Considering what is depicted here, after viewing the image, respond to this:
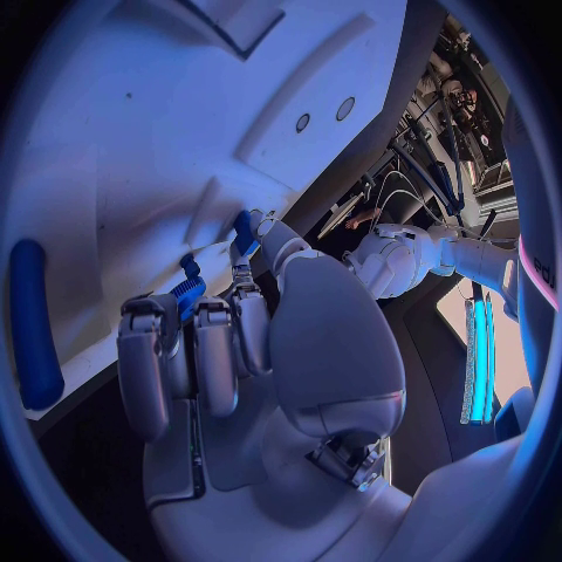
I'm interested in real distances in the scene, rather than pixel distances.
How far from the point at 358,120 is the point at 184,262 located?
0.714 ft

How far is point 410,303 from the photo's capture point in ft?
7.014

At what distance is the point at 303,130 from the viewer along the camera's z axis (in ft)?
0.304

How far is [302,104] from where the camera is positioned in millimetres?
71

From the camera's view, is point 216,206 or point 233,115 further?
point 216,206

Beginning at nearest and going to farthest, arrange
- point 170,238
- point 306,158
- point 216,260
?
point 170,238, point 306,158, point 216,260

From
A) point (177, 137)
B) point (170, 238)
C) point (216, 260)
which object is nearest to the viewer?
point (177, 137)

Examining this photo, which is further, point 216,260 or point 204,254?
point 216,260

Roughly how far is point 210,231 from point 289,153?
0.258 feet

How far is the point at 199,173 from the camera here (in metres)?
0.076

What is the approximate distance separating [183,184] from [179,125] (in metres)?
0.029

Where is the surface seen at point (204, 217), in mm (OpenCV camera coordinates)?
(-50, -35, 98)

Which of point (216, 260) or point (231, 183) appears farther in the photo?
point (216, 260)

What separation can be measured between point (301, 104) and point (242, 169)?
0.170 ft

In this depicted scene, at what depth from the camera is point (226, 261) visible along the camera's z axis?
216 millimetres

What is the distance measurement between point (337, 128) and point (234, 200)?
11.2 cm

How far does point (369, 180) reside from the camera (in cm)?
101.2

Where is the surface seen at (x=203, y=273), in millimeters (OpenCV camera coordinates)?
(-92, -7, 183)

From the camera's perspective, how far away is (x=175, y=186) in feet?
0.225

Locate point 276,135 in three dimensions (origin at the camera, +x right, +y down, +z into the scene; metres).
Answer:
(0.000, -0.072, 0.082)

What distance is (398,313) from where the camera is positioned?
226.2 cm

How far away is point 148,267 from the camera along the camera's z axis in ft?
0.306

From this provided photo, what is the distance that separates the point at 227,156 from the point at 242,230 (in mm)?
52
